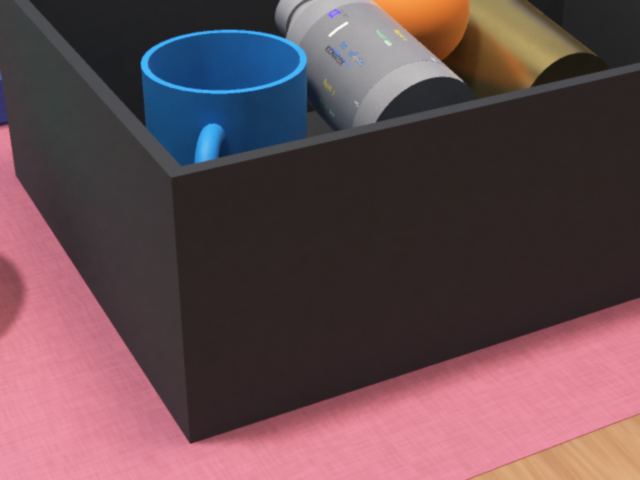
In this image, the depth of the point at [483, 467] is roughly 46.7 cm.
From the lens, the bottle seen at [365, 63] is about 55.0 cm away.
Going straight from the bottle seen at [365, 63] to the point at [148, 69] covers 9.9 cm.
Along the optical axis, the point at [269, 71] is offset behind the point at [285, 337] by 10.8 cm.
The distance from the camera to the point at [305, 314] is 47.6 cm.
